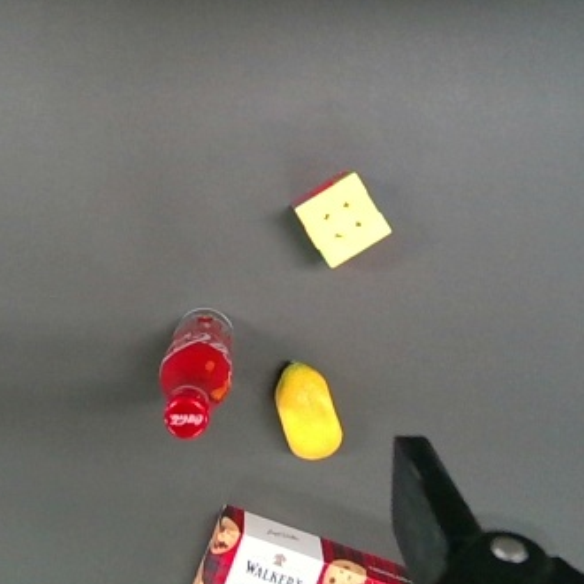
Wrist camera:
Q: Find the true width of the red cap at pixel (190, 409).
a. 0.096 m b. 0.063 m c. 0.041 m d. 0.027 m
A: d
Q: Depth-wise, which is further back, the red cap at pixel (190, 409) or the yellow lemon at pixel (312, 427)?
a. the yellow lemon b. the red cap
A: a
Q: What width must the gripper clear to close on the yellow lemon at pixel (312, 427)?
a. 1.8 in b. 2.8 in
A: a
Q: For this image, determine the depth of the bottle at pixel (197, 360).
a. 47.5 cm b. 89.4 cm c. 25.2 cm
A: a
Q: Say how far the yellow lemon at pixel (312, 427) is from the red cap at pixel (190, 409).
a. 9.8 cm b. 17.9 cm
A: b
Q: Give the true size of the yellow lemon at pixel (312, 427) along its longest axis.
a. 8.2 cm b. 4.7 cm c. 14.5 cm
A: a
